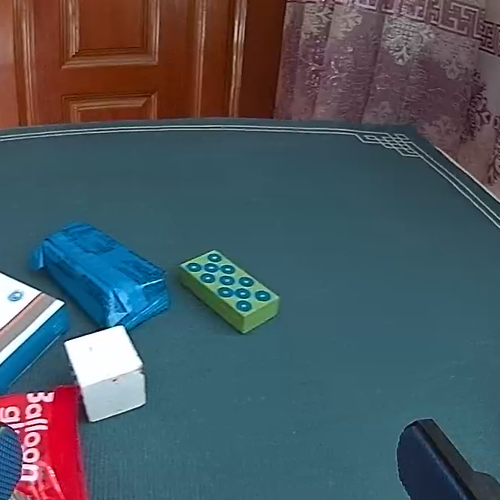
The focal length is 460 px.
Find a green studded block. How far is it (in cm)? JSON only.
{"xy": [211, 276], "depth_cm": 28.3}
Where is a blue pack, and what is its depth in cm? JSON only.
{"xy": [111, 282], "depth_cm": 25.8}
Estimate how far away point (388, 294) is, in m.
0.305
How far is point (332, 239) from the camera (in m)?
0.353
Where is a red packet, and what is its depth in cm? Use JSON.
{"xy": [41, 421], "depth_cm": 18.2}
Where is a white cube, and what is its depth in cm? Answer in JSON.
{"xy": [107, 367], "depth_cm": 20.3}
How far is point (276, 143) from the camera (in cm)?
50.0
